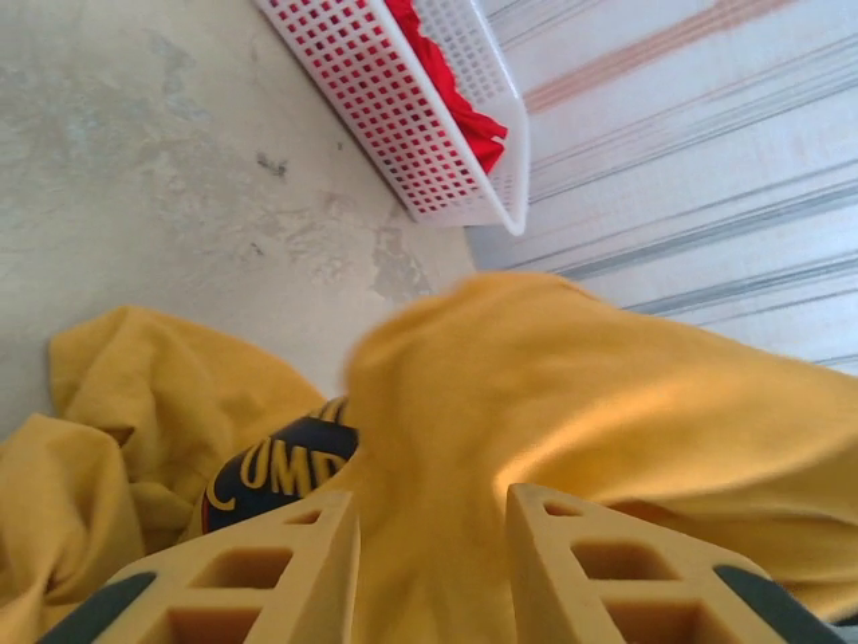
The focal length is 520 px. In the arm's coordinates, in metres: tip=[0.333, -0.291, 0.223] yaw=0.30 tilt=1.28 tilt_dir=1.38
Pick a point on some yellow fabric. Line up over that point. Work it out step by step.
Yellow fabric: at (618, 389)
Spot straight below the gripper: left of the image
Gap right in the image ≈ 0.034 m
Gap up in the image ≈ 0.029 m
Image right, in the arm's axes = (cos(yaw), sin(yaw)) = (cos(0.30), sin(0.30)) = (0.955, 0.296)
Image up, in the arm's axes = (-sin(yaw), cos(yaw)) = (-0.296, 0.955)
Move = gap right × image right + gap up × image up = 0.034 × (0.955, 0.296) + 0.029 × (-0.296, 0.955) = (0.024, 0.038) m
Goal = tip + move = (0.333, -0.291) + (0.024, 0.038) = (0.357, -0.253) m
Distance to move = √(0.024² + 0.038²) = 0.045 m
Lined up before the move (within 0.02 m)? 0.045 ≥ 0.02, so no
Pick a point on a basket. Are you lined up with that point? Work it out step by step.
Basket: at (350, 43)
Spot straight below the gripper: left of the image
Gap right in the image ≈ 0.081 m
Gap up in the image ≈ 0.374 m
Image right, in the arm's axes = (cos(yaw), sin(yaw)) = (cos(0.30), sin(0.30)) = (0.955, 0.296)
Image up, in the arm's axes = (-sin(yaw), cos(yaw)) = (-0.296, 0.955)
Move = gap right × image right + gap up × image up = 0.081 × (0.955, 0.296) + 0.374 × (-0.296, 0.955) = (-0.033, 0.381) m
Goal = tip + move = (0.333, -0.291) + (-0.033, 0.381) = (0.300, 0.090) m
Distance to move = √((-0.033)² + 0.381²) = 0.382 m
Lined up (within 0.02 m)? 0.382 ≥ 0.02, so no
